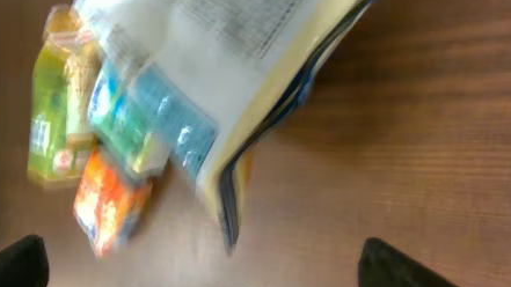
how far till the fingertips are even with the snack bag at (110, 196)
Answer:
156 millimeters.
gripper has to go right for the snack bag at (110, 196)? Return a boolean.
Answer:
False
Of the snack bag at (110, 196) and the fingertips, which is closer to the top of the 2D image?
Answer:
The snack bag at (110, 196).
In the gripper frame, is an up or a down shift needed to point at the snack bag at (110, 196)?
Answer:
Down.
